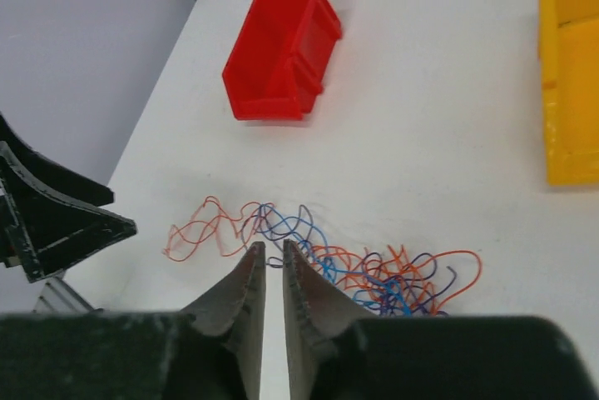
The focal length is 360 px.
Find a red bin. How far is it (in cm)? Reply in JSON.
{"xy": [294, 62], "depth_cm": 43.0}
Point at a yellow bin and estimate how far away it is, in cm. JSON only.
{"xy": [583, 25], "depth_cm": 32.0}
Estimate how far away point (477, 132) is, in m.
0.349
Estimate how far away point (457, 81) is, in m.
0.381
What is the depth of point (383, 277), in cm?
35.2
